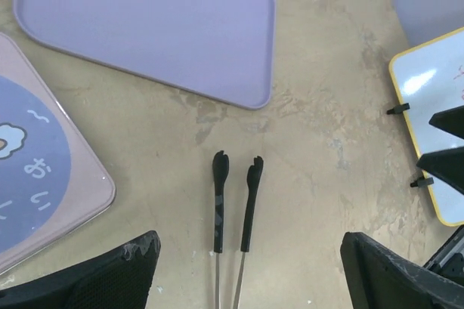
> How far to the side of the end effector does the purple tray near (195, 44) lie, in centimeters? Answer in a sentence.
I'd say 10.0 centimeters to the left.
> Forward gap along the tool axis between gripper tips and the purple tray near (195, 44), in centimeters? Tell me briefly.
About 35.6 centimeters.
